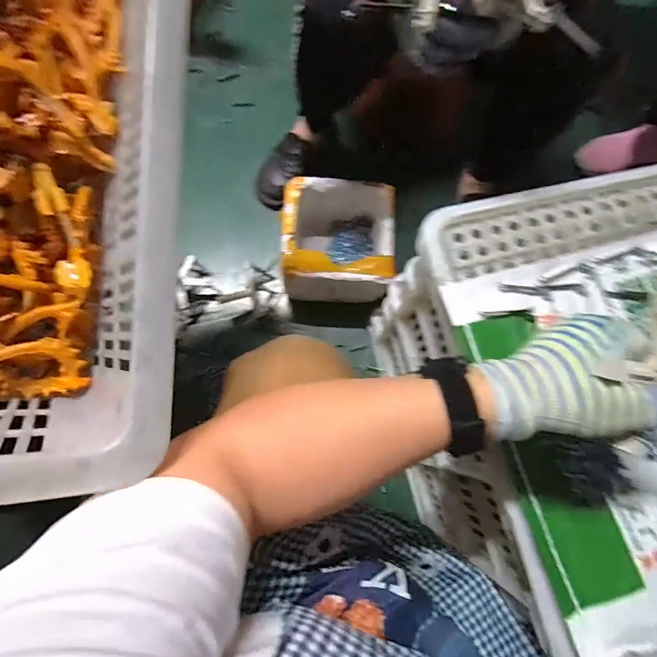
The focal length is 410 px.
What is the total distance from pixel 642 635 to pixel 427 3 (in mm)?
576

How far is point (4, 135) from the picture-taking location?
258 millimetres

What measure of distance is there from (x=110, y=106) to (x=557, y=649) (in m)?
0.55

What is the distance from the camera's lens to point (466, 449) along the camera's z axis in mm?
295

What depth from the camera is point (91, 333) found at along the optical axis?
0.979 feet

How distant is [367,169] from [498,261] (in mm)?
549

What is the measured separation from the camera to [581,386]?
262 millimetres

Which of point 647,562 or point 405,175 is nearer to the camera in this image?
point 647,562

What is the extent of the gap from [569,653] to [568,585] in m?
0.05

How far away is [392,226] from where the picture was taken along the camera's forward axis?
0.72 m

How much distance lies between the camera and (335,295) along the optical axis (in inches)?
31.92

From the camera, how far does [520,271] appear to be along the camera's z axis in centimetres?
41.4

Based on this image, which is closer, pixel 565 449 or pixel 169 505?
pixel 169 505

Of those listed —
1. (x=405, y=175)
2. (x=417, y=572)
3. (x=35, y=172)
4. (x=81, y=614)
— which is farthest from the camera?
(x=405, y=175)

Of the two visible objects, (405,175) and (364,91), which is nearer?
(364,91)

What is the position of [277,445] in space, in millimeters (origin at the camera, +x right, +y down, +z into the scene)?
(-34, 77, 268)

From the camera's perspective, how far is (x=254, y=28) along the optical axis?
990 millimetres

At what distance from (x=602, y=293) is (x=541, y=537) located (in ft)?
0.80

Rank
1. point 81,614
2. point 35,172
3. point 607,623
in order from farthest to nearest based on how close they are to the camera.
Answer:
point 607,623
point 35,172
point 81,614

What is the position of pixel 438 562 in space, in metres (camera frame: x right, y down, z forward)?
(0.125, 0.266, 0.463)

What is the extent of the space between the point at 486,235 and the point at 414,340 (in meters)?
0.18

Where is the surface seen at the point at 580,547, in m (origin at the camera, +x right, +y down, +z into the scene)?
(0.225, 0.195, 0.363)

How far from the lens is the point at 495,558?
18.14 inches
